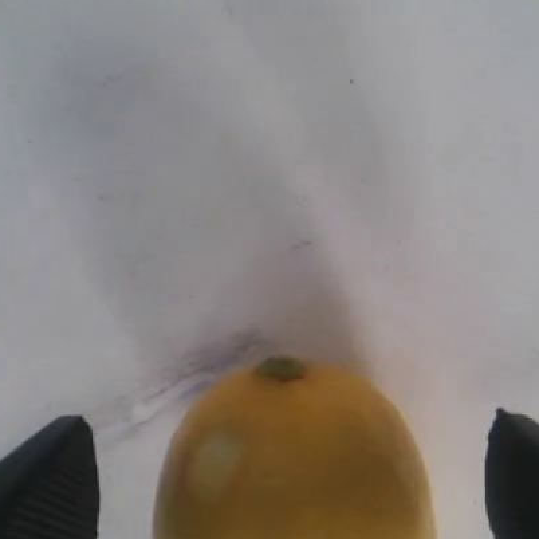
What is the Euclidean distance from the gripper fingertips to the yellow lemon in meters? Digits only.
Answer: 0.013
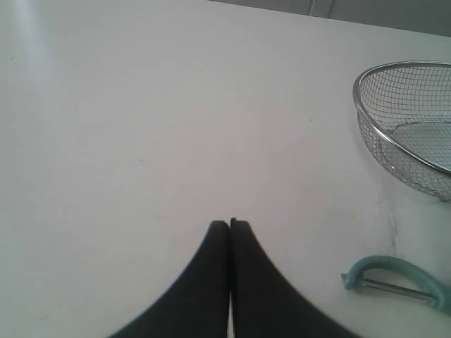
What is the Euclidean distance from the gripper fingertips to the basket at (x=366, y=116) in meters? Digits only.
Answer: 0.267
